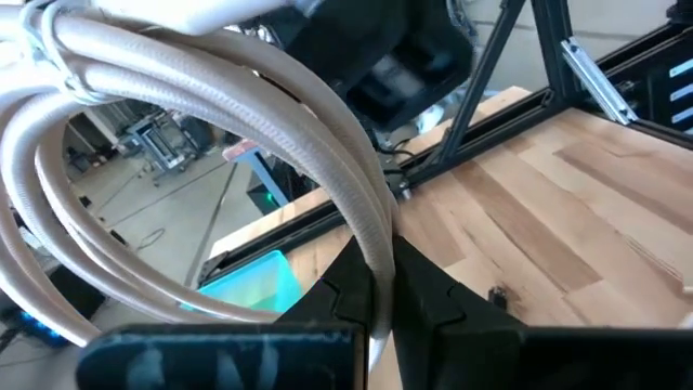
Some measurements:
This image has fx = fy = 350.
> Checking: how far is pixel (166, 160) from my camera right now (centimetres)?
Roughly 540.1 centimetres.
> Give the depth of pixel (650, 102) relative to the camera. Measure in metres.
Depth: 0.583 metres.
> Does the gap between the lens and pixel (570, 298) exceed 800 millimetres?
nope
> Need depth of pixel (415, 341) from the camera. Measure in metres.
That's 0.068 metres.
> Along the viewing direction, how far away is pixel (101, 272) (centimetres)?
11.9 centimetres from the camera.
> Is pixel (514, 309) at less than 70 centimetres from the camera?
yep
